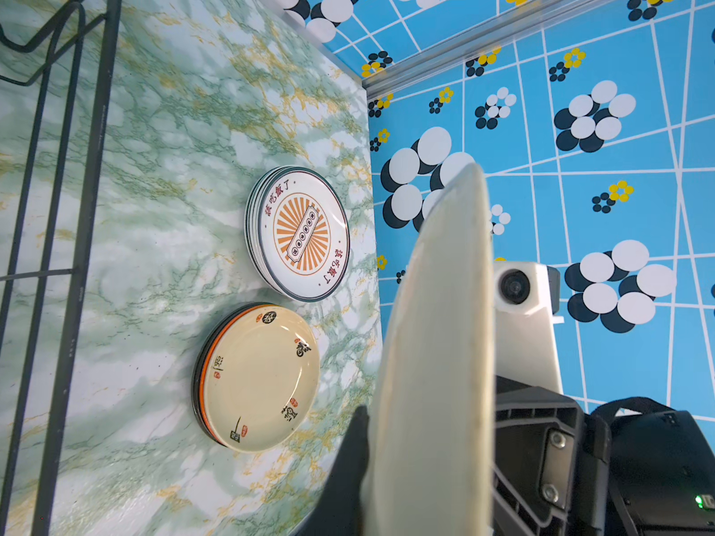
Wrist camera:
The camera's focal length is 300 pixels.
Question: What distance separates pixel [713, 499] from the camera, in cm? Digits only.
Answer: 14.0

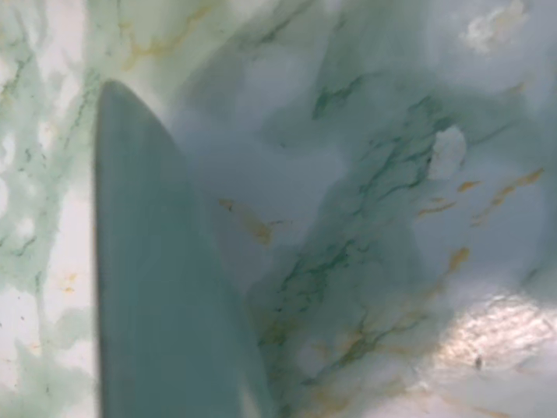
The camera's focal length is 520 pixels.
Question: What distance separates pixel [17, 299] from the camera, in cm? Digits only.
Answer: 20.1

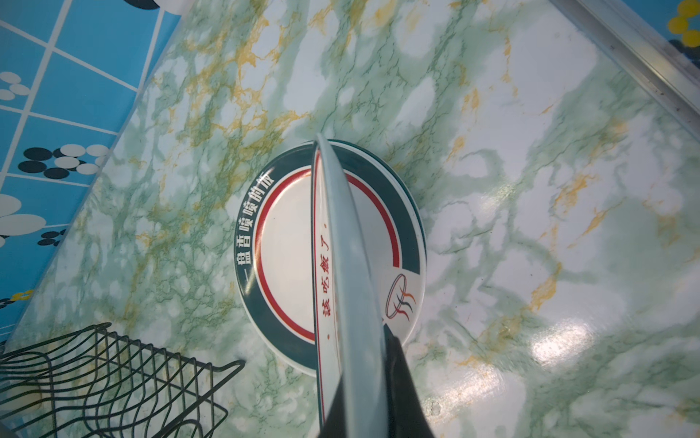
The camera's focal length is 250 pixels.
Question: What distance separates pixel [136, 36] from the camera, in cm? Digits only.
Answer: 31.7

